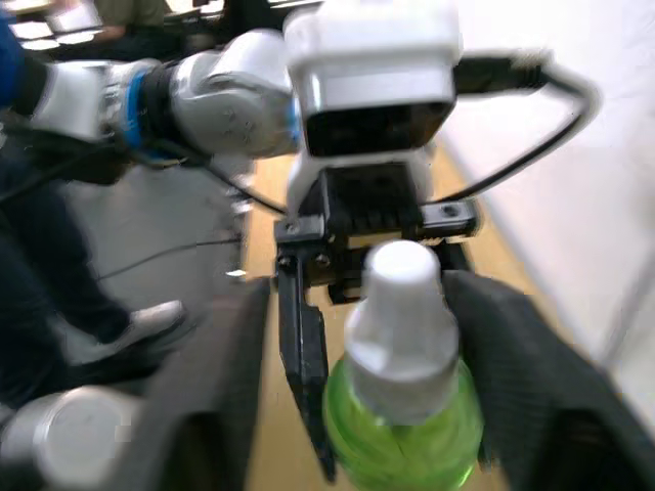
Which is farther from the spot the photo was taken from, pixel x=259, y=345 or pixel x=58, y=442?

pixel x=58, y=442

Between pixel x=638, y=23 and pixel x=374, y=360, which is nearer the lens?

pixel x=374, y=360

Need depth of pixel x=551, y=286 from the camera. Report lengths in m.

0.369 m

